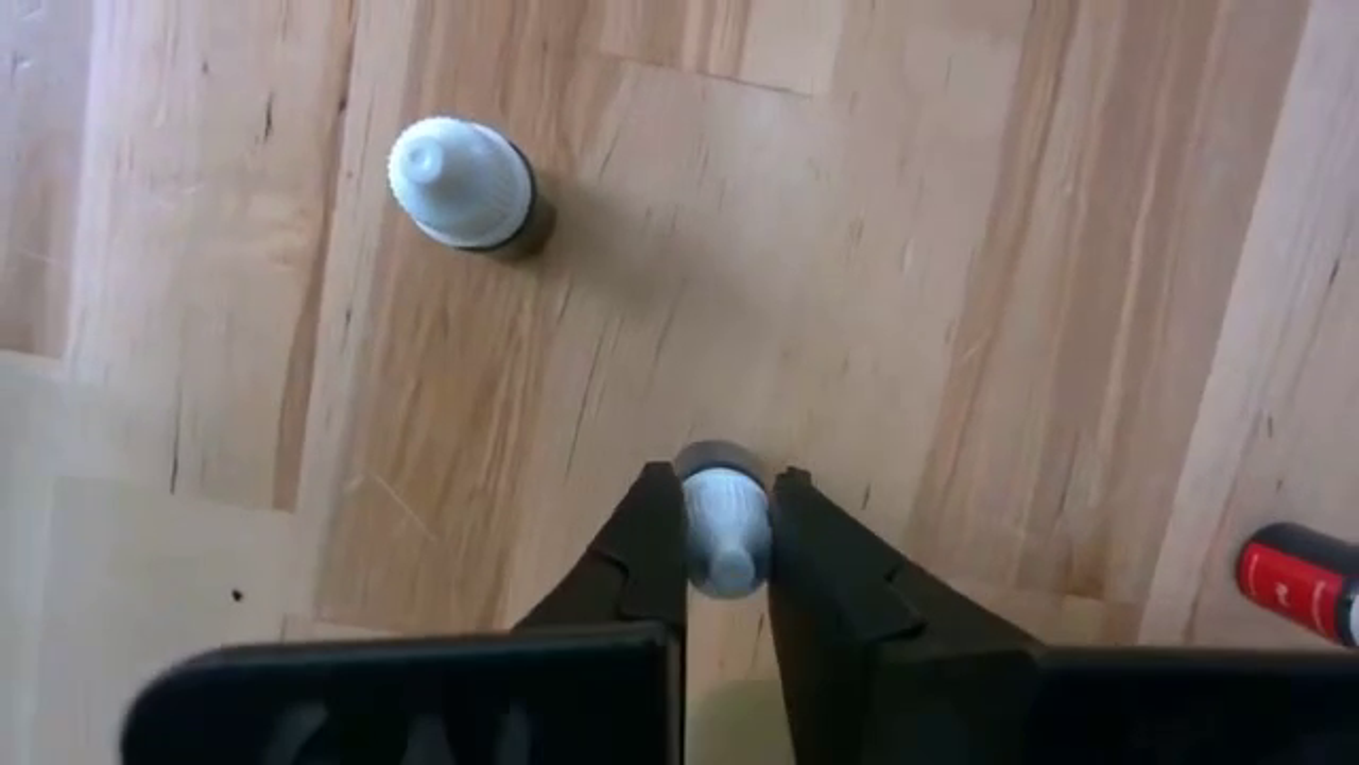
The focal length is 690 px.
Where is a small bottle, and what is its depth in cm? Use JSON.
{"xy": [1296, 564], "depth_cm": 13.1}
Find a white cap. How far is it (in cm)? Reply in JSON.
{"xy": [459, 177], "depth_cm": 8.7}
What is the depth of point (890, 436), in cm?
13.8
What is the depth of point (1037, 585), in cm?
14.3
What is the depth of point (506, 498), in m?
0.136
